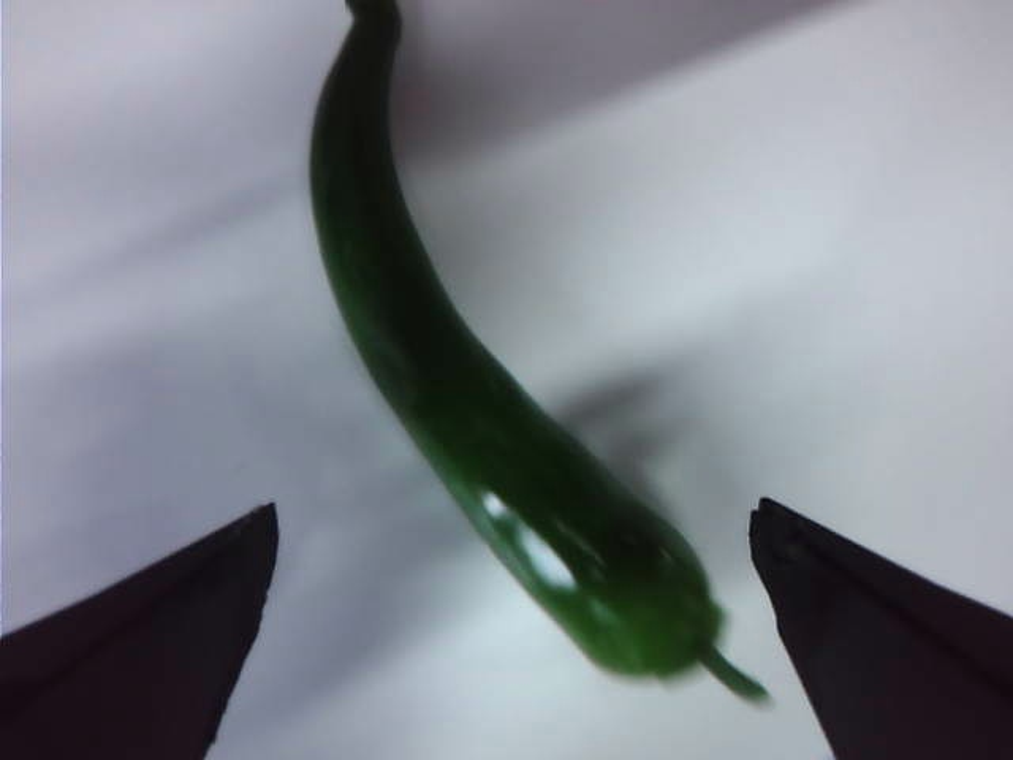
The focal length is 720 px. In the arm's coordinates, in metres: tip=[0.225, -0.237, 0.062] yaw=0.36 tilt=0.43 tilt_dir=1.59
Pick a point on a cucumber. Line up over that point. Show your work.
Cucumber: at (459, 380)
Where the gripper would land: (516, 524)
Error right in the picture ≈ -0.010 m
Error up in the picture ≈ 0.027 m
Picture right, in the arm's axes = (cos(yaw), sin(yaw)) = (cos(0.36), sin(0.36)) = (0.936, 0.352)
Picture up, in the arm's axes = (-sin(yaw), cos(yaw)) = (-0.352, 0.936)
Move = error right * picture right + error up * picture up = -0.010 * (0.936, 0.352) + 0.027 * (-0.352, 0.936) = (-0.019, 0.022) m
New position = tip + move = (0.225, -0.237) + (-0.019, 0.022) = (0.206, -0.215) m
Distance to move = sqrt((-0.019)^2 + 0.022^2) = 0.029 m
Already lined up (within 0.02 m)? 0.029 >= 0.02, so no
